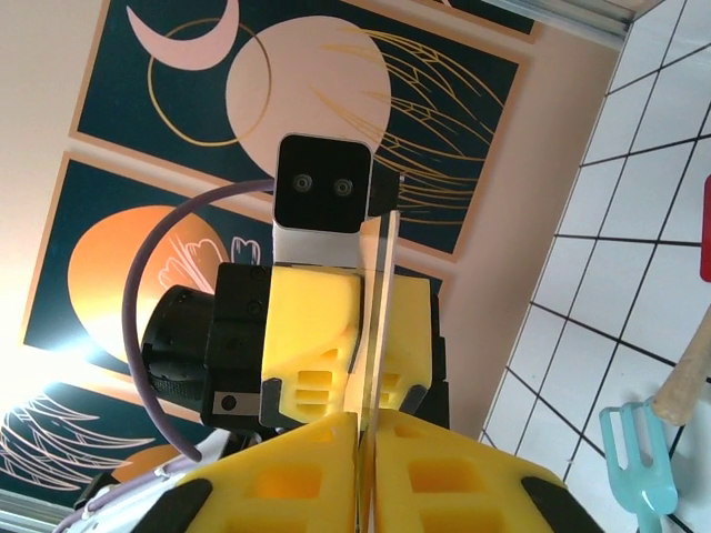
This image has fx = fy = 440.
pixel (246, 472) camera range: 66 mm
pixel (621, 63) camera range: 578 mm
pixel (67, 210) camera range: 672 mm
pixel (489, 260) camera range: 686 mm
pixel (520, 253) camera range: 683 mm
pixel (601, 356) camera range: 436 mm
